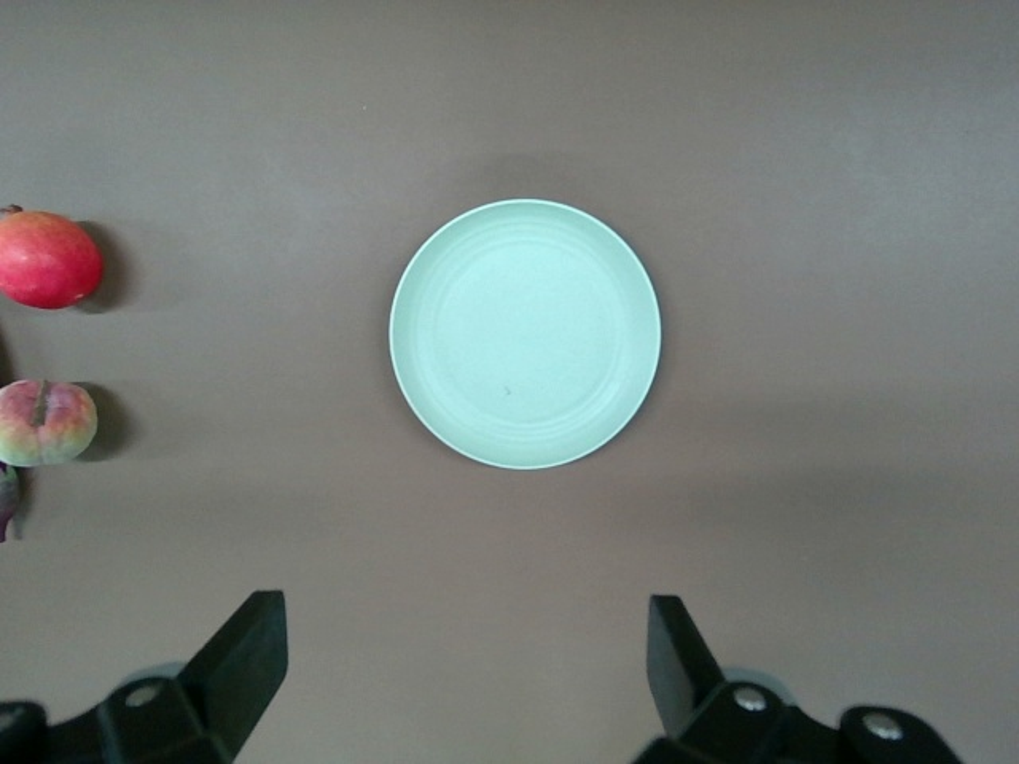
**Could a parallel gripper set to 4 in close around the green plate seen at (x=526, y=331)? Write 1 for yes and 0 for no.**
0

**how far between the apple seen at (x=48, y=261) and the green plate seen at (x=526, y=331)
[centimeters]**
Approximately 39.3 cm.

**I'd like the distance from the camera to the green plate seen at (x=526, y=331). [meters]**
Approximately 0.530 m.

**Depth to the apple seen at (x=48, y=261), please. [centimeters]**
Approximately 49.5 cm.

